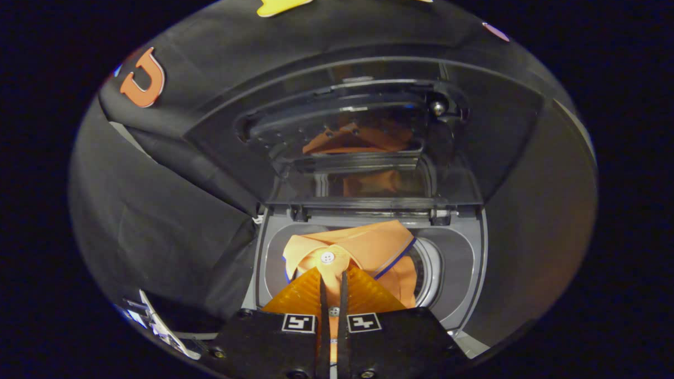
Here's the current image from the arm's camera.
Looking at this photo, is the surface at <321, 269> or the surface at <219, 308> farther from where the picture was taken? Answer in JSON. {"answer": "surface at <219, 308>"}
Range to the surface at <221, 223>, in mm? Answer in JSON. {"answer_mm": 897}
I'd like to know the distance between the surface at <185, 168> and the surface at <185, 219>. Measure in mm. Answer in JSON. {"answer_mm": 305}
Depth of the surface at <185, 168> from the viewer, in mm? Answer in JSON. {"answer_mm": 647}
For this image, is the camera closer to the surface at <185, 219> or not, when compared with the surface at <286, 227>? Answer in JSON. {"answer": false}
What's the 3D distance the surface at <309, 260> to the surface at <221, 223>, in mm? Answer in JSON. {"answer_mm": 1023}
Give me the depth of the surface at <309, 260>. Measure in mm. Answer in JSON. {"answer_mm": 142}
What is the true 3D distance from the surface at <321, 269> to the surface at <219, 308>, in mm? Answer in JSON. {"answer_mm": 1199}
